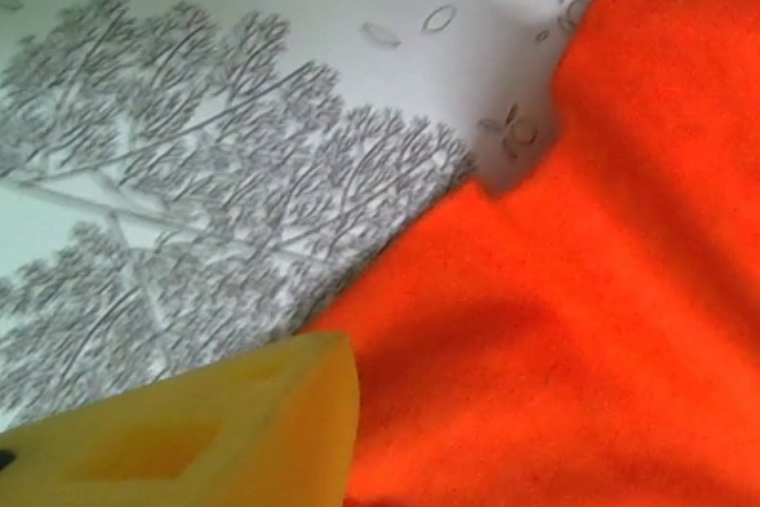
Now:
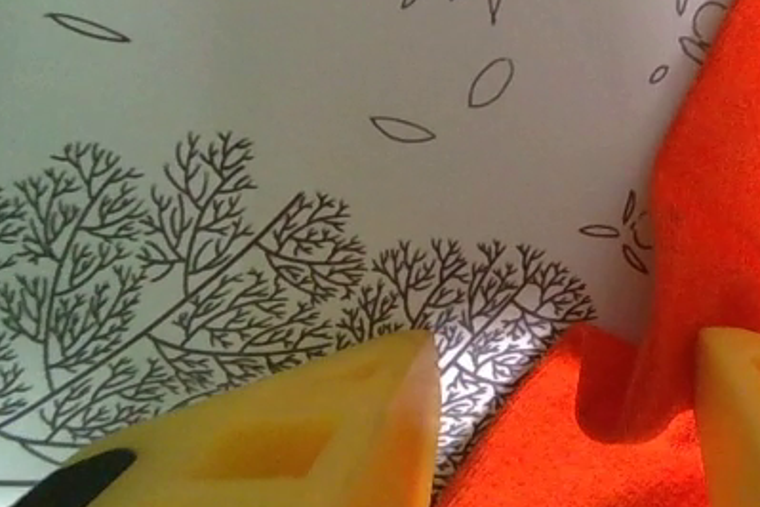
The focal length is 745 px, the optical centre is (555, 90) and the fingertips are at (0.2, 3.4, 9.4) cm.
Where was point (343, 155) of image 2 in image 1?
[343, 43]
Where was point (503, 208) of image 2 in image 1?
[433, 97]
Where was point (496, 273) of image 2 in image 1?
[421, 137]
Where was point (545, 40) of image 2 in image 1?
[476, 1]
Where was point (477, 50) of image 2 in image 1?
out of view
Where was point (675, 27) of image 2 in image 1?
[556, 10]
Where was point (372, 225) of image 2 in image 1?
[351, 90]
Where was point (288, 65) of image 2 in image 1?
out of view
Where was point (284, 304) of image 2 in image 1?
[287, 127]
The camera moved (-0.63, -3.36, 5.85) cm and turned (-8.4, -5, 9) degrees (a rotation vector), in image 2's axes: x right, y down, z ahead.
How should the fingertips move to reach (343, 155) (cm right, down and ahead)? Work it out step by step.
Same point in image 1: (343, 43)
Lens distortion: small
Without the rotation = (343, 43) rotated by (8.4, 5, -9) degrees = (395, -37)
Disparity in y = -37 − 155 = -192 px
Pixels from centre = -37 − 90 = -127 px
Depth = (focal length × move down − pixels from centre × move ahead) ÷ disparity = (745 × (-3.36) − (-127) × 5.85) ÷ (-192) = (-2503.2 − (-742.95)) ÷ (-192) = -1760.25 ÷ (-192) = 9.2 cm
Right of the camera = (x − centre x) × depth ÷ focal length = (343 − 555) × 9.2 ÷ 745 = -2.6 cm
Down from the camera = (y − centre y) × depth ÷ focal length = (155 − 90) × 9.2 ÷ 745 = 0.8 cm
Offset = (right, down, depth) − fingertips = (-2.6, 0.8, 9.2) − (0.2, 3.4, 9.4) = (-2.8, -2.6, -0.2) cm
If I closed now, would that point be between the fingertips? no
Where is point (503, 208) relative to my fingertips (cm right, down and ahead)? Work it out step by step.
Same point in image 1: (433, 97)
Lens distortion: small
Without the rotation = (433, 97) rotated by (8.4, 5, -9) degrees = (492, 2)
Disparity in y = 2 − 208 = -206 px
Pixels from centre = 2 − 90 = -88 px
Depth = (focal length × move down − pixels from centre × move ahead) ÷ disparity = (745 × (-3.36) − (-88) × 5.85) ÷ (-206) = (-2503.2 − (-514.8)) ÷ (-206) = -1988.4 ÷ (-206) = 9.7 cm
Right of the camera = (x − centre x) × depth ÷ focal length = (503 − 555) × 9.7 ÷ 745 = -0.7 cm
Down from the camera = (y − centre y) × depth ÷ focal length = (208 − 90) × 9.7 ÷ 745 = 1.5 cm
Offset = (right, down, depth) − fingertips = (-0.7, 1.5, 9.7) − (0.2, 3.4, 9.4) = (-0.9, -1.9, 0.3) cm
If I closed now, would that point be between the fingertips? maybe
